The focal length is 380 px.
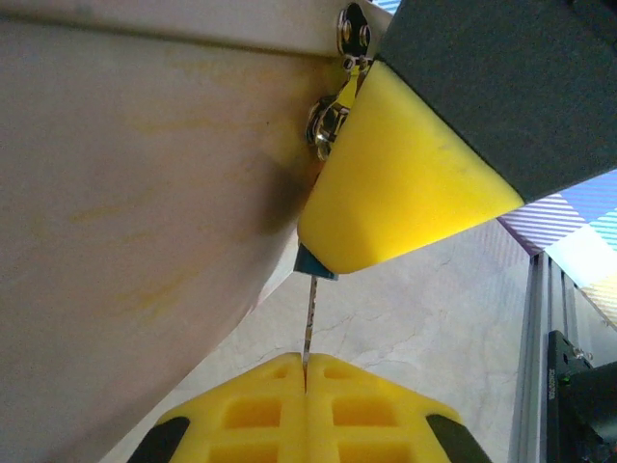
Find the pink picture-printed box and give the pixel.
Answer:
[146,193]

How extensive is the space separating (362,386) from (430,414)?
14mm

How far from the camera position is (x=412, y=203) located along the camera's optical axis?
7.0cm

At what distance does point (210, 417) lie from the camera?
64 mm

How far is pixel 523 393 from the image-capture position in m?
0.349

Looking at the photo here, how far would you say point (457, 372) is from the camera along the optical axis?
30.9 centimetres

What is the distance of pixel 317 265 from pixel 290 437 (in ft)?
0.124

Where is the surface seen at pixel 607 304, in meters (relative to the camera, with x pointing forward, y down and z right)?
(0.611, 0.117, 0.498)

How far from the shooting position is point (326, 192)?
0.077m

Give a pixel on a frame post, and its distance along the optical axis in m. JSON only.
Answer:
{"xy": [540, 338], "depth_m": 0.435}

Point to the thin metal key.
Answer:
[309,313]

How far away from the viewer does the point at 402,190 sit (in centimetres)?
7.0

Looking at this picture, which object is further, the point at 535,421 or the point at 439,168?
the point at 535,421

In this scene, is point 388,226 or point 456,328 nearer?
point 388,226

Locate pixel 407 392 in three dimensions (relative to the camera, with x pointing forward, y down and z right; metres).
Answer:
(0.072, 0.030, 0.020)

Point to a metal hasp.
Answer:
[328, 120]

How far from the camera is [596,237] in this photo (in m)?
0.586

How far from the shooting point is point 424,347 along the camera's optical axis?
0.993 ft

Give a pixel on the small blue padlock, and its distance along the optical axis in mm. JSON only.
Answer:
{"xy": [313, 263], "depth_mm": 87}

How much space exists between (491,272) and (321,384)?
44.6 centimetres

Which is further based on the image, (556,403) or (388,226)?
(556,403)
